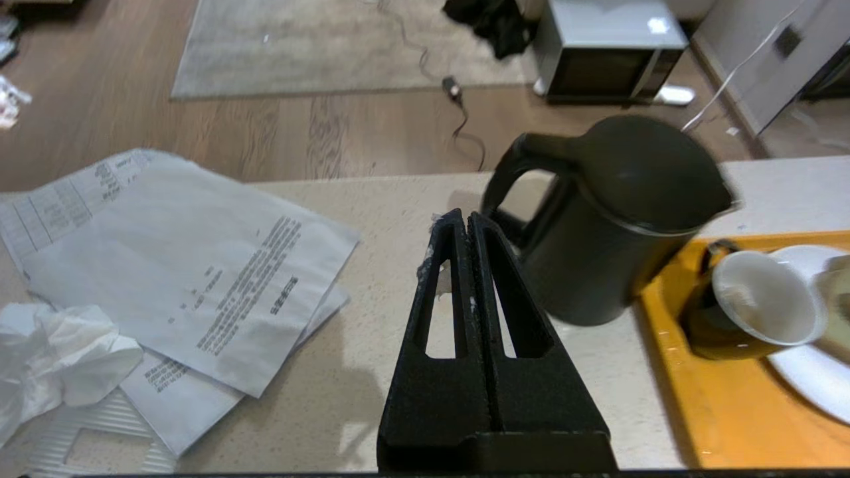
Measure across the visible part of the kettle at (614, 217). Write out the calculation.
Real span ≈ 15.4 cm
Edge pixels: (537, 134), (661, 268)
Span in pixels = √((661 - 537)² + (268 - 134)²) = 183 px
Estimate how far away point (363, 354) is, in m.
0.44
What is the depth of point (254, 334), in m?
0.44
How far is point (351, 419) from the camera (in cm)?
40.5
